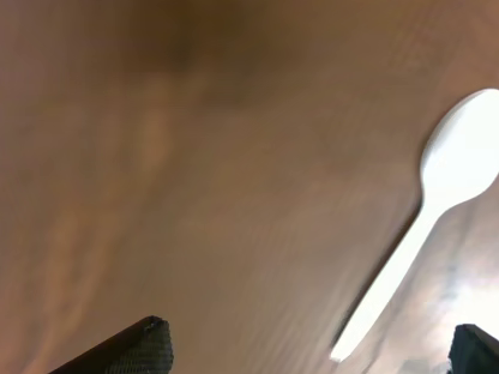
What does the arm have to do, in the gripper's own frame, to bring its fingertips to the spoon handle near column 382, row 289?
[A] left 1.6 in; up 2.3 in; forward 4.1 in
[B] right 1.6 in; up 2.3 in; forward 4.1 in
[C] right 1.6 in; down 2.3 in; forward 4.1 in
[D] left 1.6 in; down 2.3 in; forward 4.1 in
C
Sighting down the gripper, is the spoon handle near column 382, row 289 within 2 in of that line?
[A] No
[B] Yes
A
